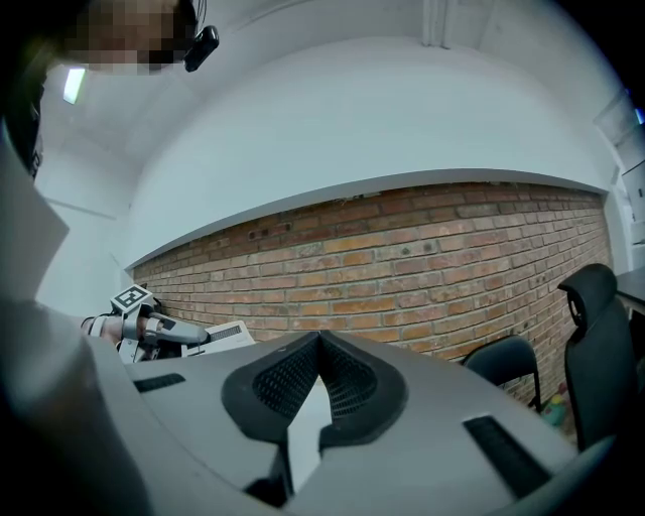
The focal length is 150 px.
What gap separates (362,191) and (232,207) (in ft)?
1.748

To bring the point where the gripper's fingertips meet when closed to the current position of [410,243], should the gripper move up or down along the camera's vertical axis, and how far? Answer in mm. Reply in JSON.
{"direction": "up", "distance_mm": 99}

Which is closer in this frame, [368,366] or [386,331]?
[368,366]

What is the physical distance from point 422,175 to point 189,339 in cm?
73.0

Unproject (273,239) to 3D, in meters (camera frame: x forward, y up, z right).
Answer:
(0.666, 0.074, -0.218)

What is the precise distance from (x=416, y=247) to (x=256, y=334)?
2.552 ft

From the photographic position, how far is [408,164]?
41.1 cm

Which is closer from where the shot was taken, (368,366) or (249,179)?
(368,366)

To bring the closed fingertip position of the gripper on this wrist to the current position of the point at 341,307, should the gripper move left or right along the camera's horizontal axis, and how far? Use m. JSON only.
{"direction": "right", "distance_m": 0.080}

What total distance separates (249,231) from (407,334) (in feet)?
2.702

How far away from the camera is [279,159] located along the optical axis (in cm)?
54.1

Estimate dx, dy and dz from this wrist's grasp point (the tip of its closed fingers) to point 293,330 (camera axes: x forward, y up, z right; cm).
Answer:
(48.3, -25.7, -11.0)

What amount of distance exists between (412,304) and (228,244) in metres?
0.901

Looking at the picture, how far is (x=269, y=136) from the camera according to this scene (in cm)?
57.8

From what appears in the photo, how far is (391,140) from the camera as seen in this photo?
0.434 m

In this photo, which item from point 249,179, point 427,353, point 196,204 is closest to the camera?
point 427,353

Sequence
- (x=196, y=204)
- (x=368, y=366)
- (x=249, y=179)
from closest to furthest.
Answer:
1. (x=368, y=366)
2. (x=249, y=179)
3. (x=196, y=204)

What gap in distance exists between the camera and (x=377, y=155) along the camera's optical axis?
0.441 m

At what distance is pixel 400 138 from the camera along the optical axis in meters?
0.427

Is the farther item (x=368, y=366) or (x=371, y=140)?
(x=371, y=140)

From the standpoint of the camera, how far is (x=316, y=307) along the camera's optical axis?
57.7cm

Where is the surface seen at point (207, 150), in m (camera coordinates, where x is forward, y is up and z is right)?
(0.715, 0.671, -0.731)

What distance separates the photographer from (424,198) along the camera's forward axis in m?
0.517

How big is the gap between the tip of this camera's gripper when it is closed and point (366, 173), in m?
0.487

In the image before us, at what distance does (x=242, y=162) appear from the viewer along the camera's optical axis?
59.8 centimetres

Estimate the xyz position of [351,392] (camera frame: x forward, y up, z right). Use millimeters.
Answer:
(68, -77, 17)

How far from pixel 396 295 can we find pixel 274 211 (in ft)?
1.900
